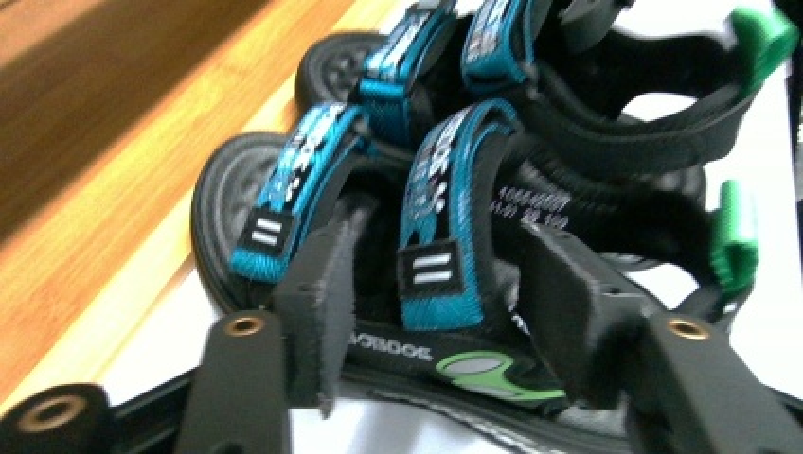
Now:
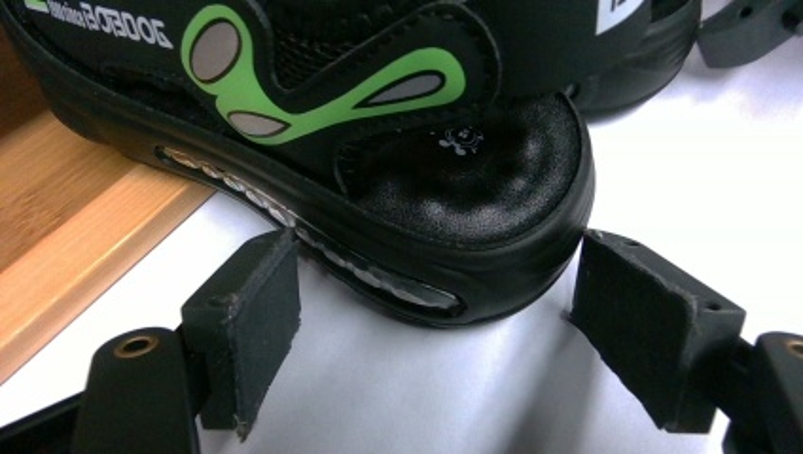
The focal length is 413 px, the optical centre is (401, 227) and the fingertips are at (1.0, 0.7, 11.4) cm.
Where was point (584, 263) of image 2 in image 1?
[453, 274]
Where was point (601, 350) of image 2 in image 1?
[474, 334]
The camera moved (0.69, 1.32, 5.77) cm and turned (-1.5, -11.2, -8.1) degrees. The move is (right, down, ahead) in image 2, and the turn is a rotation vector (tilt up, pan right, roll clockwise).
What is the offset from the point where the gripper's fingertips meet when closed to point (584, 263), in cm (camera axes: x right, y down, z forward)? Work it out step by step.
Match in image 1: (453, 274)
Lens distortion: small
Without the rotation = (453, 274) rotated by (1.5, 11.2, 8.1) degrees = (531, 278)
Shift in x = 531 - 584 = -53 px
Pixels from centre = 531 - 401 = 130 px
Depth = (focal length * move right - pixels from centre * move ahead) / shift = (413 * 0.69 - 130 * 5.77) / (-53) = (284.97 - 750.1) / (-53) = -465.13 / (-53) = 8.8 cm
Right of the camera = (x - centre x) * depth / focal length = (584 - 401) * 8.8 / 413 = 3.9 cm
Down from the camera = (y - centre y) * depth / focal length = (263 - 227) * 8.8 / 413 = 0.8 cm
Offset = (right, down, depth) - fingertips = (3.9, 0.8, 8.8) - (1.0, 0.7, 11.4) = (2.9, 0.1, -2.6) cm
Between the fingers? maybe
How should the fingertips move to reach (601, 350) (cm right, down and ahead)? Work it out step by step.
Match in image 1: (474, 334)
Lens distortion: small
Without the rotation = (474, 334) rotated by (1.5, 11.2, 8.1) degrees = (544, 343)
Shift in x = 544 - 601 = -57 px
Pixels from centre = 544 - 401 = 143 px
Depth = (focal length * move right - pixels from centre * move ahead) / shift = (413 * 0.69 - 143 * 5.77) / (-57) = (284.97 - 825.11) / (-57) = -540.14 / (-57) = 9.5 cm
Right of the camera = (x - centre x) * depth / focal length = (601 - 401) * 9.5 / 413 = 4.6 cm
Down from the camera = (y - centre y) * depth / focal length = (350 - 227) * 9.5 / 413 = 2.8 cm
Offset = (right, down, depth) - fingertips = (4.6, 2.8, 9.5) - (1.0, 0.7, 11.4) = (3.6, 2.1, -1.9) cm
Between the fingers? maybe
